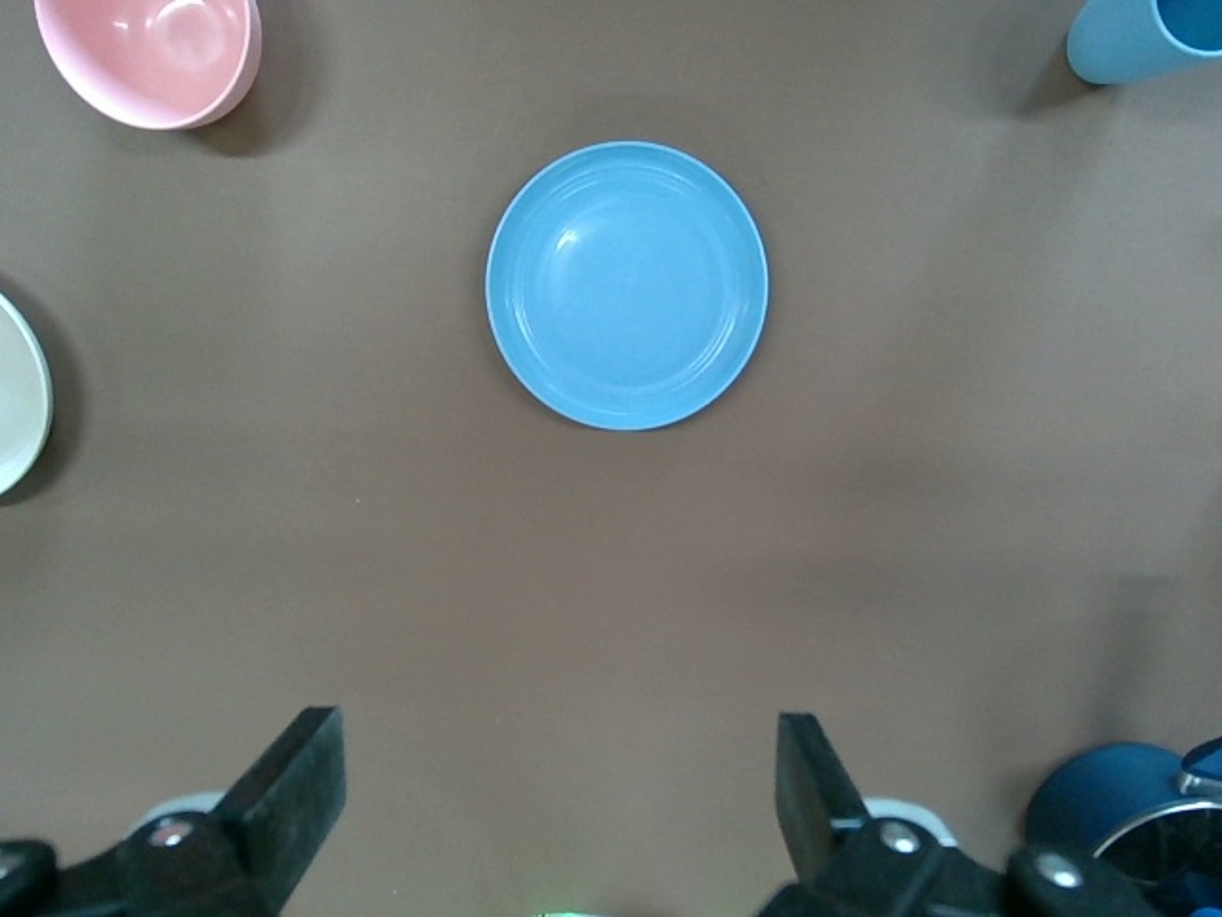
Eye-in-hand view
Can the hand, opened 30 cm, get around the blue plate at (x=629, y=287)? Yes
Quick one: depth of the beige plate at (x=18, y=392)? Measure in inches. I'd estimate 22.0 in.
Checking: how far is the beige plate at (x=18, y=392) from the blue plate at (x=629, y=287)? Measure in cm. 47.3 cm
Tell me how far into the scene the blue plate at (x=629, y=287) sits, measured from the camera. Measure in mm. I'd say 538 mm.
